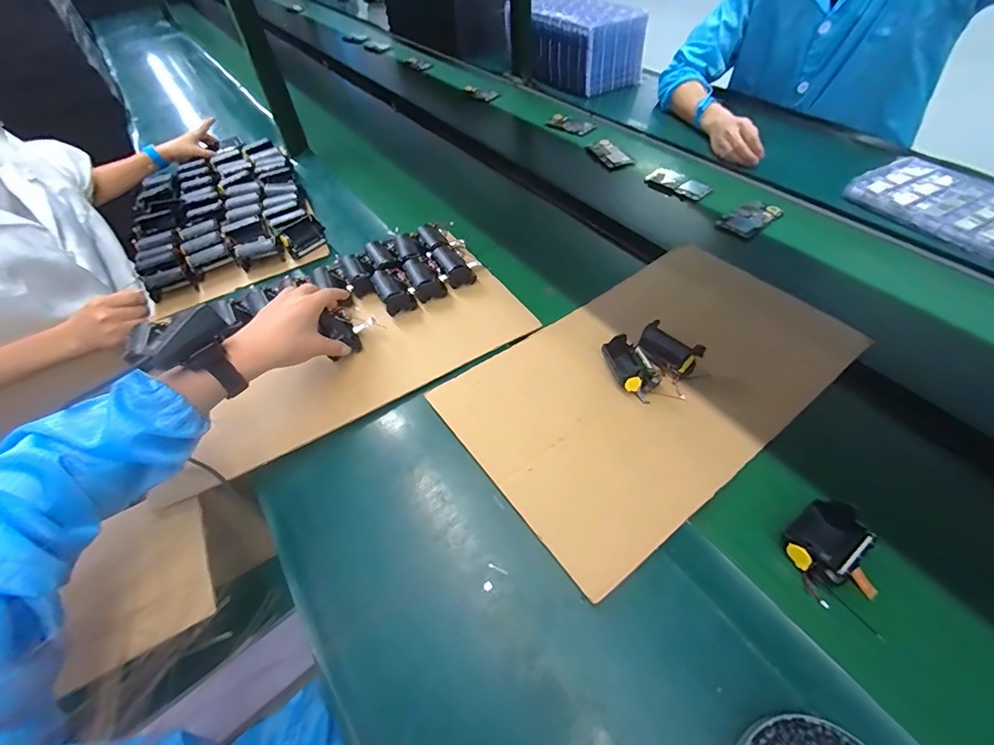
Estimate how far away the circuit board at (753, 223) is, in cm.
76.1
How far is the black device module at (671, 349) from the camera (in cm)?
53.6
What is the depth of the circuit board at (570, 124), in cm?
106.4
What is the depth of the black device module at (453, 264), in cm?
67.4
